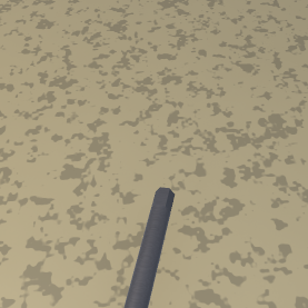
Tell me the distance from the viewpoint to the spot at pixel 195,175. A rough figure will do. 0.21 metres.
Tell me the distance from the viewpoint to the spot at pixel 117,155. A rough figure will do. 0.23 metres.
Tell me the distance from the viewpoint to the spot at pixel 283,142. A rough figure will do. 0.23 metres.
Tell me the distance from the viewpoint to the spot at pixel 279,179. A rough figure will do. 0.21 metres.
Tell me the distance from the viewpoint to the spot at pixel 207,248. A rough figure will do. 0.19 metres.
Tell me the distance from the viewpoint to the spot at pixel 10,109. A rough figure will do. 0.25 metres.
